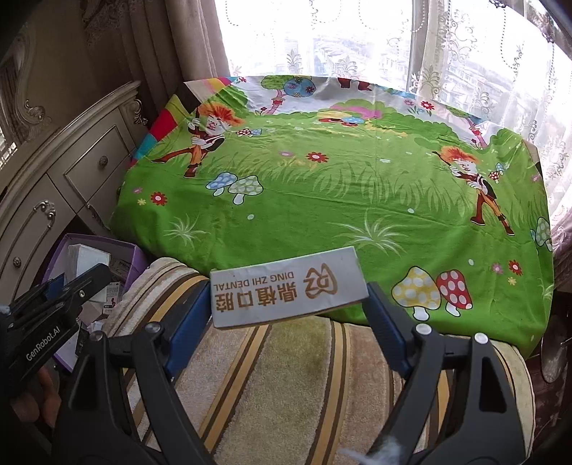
For my depth test, please say which of the white DING ZHI DENTAL box at 287,288 and the surface at 230,153 is the farther object.
1) the surface at 230,153
2) the white DING ZHI DENTAL box at 287,288
-> 1
What depth does the camera see the green cartoon sheet at 321,200 at?
1) 0.173 m
2) 0.052 m
3) 0.095 m
4) 0.315 m
-> 4
Let me know the depth of the surface at 359,54.
1) 0.491 m
2) 0.229 m
-> 1
In this picture, how far from the camera is the surface at 219,375?
1) 0.132 m
2) 0.076 m
-> 1
From the camera's point of view, is the surface at 418,202 more than 0.57 m away?
1) No
2) Yes
-> 1
